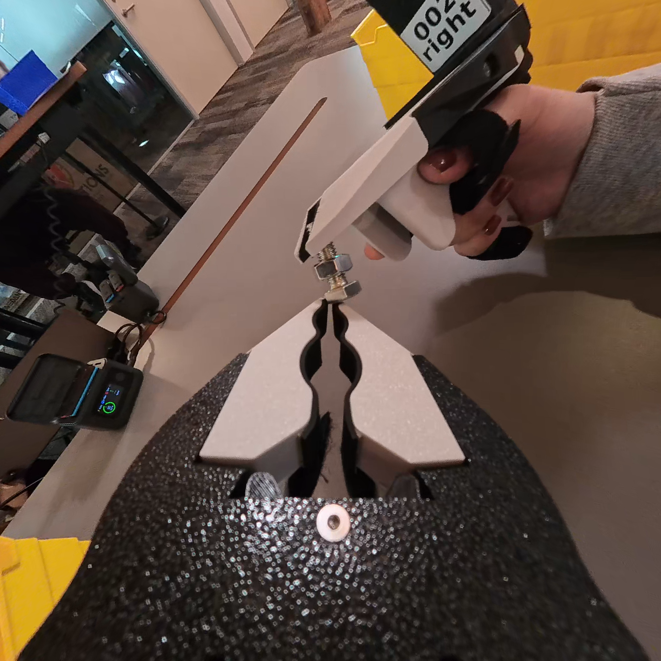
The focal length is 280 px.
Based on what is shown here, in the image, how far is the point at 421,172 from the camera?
12.6 cm

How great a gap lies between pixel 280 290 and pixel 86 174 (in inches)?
153.47

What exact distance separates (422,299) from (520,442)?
12.3 centimetres

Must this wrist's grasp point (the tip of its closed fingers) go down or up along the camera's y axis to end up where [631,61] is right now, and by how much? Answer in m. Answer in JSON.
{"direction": "up", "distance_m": 0.171}

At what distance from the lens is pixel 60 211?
4.025 ft

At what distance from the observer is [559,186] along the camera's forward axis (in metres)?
0.158

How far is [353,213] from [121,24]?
13.925 feet

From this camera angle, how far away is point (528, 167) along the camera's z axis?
0.505 feet

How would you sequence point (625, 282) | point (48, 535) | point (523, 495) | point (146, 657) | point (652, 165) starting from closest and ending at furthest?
point (146, 657) → point (523, 495) → point (652, 165) → point (625, 282) → point (48, 535)

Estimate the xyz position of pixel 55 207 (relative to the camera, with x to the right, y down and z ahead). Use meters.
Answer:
(-1.167, -0.524, 1.177)

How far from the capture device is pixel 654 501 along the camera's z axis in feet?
0.442

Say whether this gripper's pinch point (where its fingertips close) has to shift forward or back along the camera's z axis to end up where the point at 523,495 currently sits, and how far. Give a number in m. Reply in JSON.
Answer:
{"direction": "back", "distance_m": 0.095}

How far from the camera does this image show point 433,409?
0.076 metres

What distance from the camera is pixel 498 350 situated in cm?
19.4

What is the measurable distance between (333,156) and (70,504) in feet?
1.797

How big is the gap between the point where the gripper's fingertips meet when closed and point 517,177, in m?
0.132

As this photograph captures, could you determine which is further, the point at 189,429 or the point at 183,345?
the point at 183,345

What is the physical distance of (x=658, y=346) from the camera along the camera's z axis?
159mm

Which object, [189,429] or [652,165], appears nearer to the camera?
[189,429]

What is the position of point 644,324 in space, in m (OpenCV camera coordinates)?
(0.188, -0.004, 0.166)

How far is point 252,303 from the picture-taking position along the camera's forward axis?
13.17 inches

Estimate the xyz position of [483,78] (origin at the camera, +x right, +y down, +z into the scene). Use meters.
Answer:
(0.060, -0.099, 0.109)

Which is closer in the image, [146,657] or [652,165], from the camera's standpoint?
[146,657]

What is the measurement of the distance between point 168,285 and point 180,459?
1.485ft

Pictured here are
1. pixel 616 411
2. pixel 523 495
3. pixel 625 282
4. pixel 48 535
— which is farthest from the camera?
pixel 48 535

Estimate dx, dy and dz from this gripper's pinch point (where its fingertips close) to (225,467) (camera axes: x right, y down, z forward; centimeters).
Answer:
(-2.4, 4.6, -8.9)
